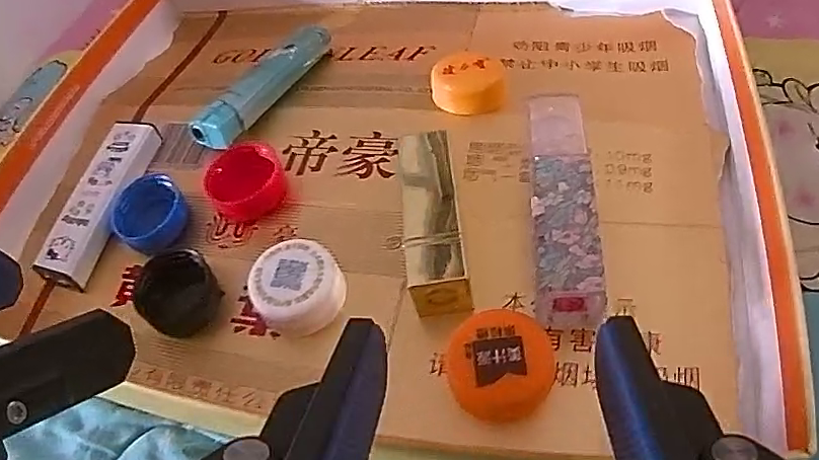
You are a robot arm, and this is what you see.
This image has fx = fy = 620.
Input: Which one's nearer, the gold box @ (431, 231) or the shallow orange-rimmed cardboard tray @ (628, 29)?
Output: The gold box is closer.
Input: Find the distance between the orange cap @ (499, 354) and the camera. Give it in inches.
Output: Its depth is about 6.3 in.
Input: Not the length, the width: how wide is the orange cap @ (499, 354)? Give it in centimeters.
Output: Close to 2.9 cm.
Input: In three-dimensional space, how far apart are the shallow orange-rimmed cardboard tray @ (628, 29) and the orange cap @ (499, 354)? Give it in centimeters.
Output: Close to 17.1 cm.
